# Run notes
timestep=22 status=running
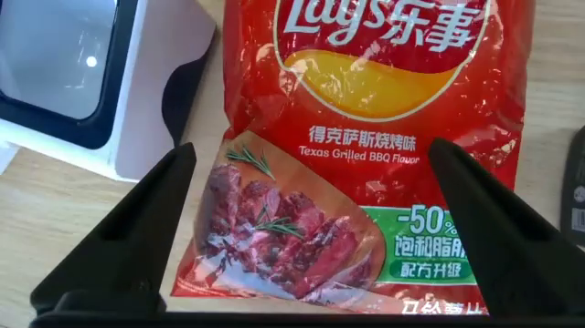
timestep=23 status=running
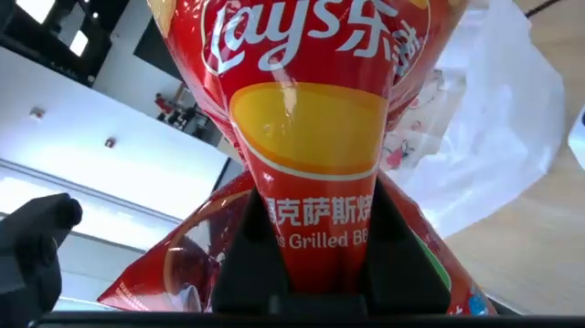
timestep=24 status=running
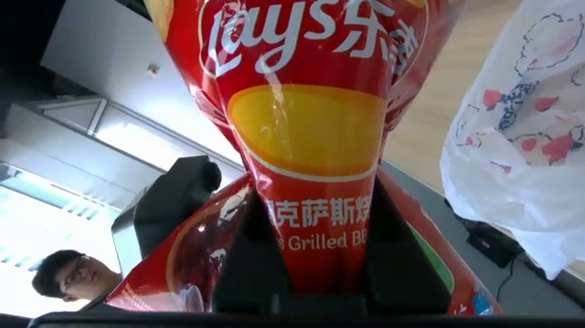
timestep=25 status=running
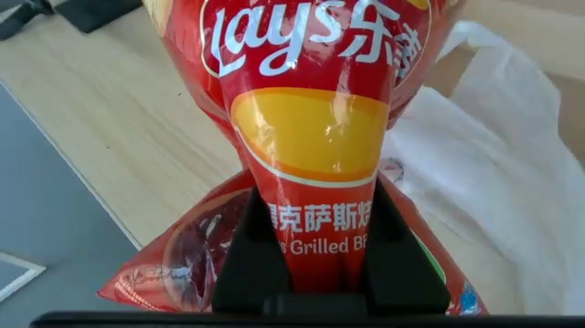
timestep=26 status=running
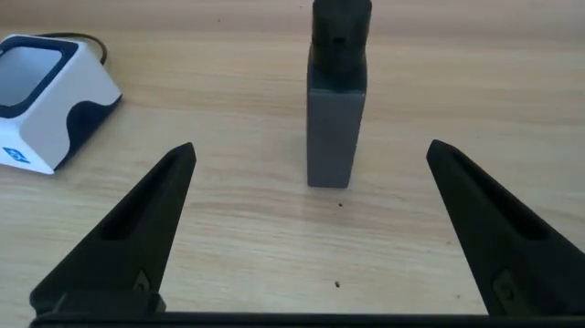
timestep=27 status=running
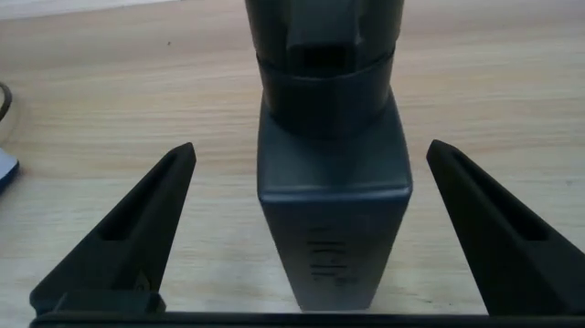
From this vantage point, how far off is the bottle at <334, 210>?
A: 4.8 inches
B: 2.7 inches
B
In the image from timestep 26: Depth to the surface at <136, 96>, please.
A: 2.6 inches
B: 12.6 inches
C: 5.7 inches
B
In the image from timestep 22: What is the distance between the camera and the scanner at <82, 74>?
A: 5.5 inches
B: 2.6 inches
A
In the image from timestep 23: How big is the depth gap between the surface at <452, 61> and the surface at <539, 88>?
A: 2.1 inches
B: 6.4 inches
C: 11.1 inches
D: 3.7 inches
B
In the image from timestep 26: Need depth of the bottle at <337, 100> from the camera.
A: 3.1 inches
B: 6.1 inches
B
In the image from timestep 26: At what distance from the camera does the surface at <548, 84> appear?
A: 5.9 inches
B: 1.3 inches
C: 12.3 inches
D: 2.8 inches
C
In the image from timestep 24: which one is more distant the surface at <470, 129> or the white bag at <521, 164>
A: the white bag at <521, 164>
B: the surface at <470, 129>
B
